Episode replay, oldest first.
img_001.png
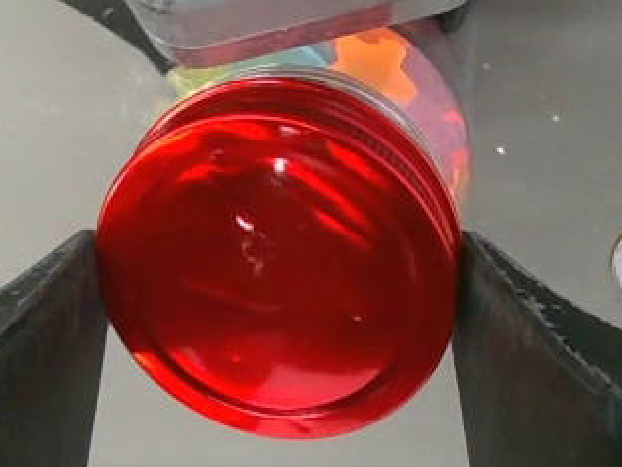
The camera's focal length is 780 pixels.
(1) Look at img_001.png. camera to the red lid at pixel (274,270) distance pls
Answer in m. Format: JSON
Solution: {"estimate_m": 0.135}
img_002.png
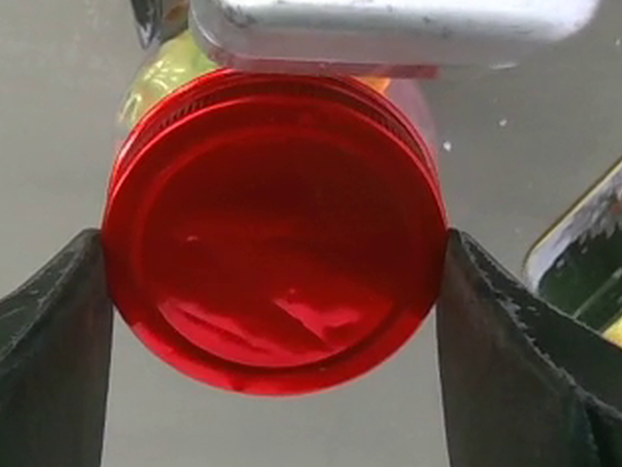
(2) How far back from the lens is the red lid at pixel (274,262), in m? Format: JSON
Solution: {"estimate_m": 0.139}
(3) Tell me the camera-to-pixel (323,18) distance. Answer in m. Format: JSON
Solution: {"estimate_m": 0.072}
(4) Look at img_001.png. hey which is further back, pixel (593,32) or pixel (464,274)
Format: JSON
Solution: {"estimate": "pixel (593,32)"}
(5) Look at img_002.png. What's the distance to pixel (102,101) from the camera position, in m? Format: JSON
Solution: {"estimate_m": 0.257}
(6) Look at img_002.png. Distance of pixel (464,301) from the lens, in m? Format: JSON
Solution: {"estimate_m": 0.120}
